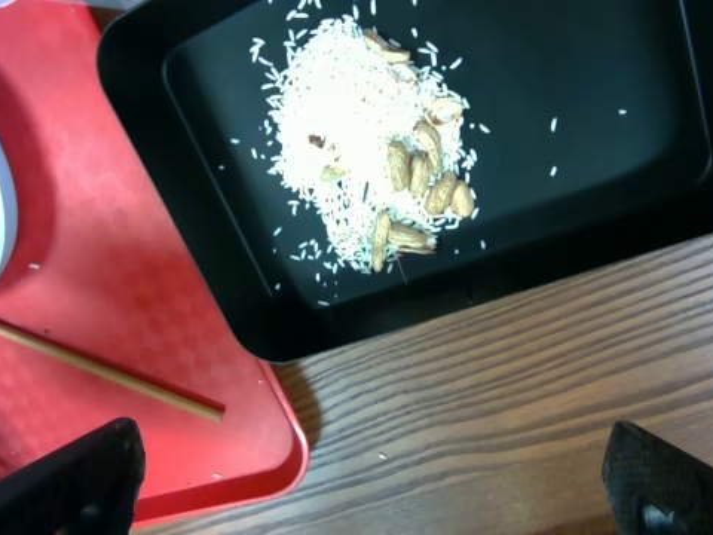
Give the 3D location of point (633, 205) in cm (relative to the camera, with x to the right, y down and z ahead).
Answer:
(14.3, -3.2, 24.3)

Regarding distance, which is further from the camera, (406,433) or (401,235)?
(406,433)

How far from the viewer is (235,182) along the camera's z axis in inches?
10.93

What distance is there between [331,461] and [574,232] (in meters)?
0.222

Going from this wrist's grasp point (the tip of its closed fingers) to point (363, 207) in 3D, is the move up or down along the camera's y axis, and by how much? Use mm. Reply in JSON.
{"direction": "up", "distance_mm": 68}

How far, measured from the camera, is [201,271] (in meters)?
0.258

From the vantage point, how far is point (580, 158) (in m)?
0.240

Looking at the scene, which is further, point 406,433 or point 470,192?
point 406,433

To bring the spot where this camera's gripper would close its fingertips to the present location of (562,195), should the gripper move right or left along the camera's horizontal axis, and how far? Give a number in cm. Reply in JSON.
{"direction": "right", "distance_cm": 10.5}

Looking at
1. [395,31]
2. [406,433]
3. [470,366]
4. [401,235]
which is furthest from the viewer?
[406,433]

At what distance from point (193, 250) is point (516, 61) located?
18.9cm

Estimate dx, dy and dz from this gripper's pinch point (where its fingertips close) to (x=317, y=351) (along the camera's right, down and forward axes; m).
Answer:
(-0.024, 0.012, 0.172)

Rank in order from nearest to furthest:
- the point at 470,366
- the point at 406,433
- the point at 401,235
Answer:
1. the point at 401,235
2. the point at 470,366
3. the point at 406,433

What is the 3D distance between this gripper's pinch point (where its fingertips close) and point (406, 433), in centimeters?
24.0

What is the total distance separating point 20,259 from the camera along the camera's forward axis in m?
0.325

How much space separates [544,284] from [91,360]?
30.6 cm

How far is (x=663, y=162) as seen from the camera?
234 mm

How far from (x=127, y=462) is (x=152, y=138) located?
0.198 m

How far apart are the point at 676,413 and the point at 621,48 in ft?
0.694

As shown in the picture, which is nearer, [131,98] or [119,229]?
[131,98]

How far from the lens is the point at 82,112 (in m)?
0.281

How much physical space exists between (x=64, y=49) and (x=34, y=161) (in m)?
0.071

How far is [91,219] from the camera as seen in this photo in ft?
0.998

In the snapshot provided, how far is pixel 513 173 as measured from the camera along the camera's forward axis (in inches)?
9.77

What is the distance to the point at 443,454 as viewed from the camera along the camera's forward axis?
1.052 ft

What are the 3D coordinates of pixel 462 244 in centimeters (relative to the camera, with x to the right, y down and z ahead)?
(5.9, -1.3, 26.6)

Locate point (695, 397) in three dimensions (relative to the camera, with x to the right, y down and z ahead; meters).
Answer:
(0.200, 0.077, 0.275)
